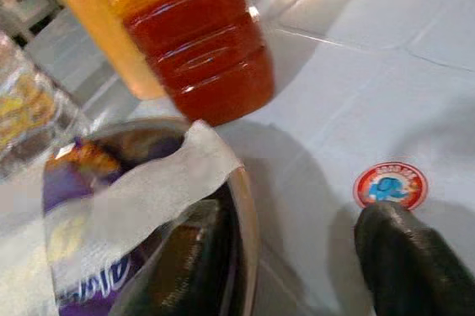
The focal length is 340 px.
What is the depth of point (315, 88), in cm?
17.2
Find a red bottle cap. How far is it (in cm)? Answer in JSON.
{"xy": [389, 183], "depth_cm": 11.9}
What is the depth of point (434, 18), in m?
0.170
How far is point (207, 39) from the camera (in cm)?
15.1
